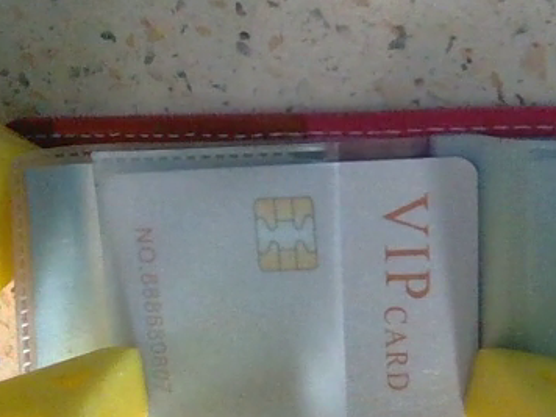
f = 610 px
The TCP must translate sideways to align with the white credit card located at (303, 303), by 0.1 cm to the left.
The white credit card located at (303, 303) is at a depth of 8.6 cm.
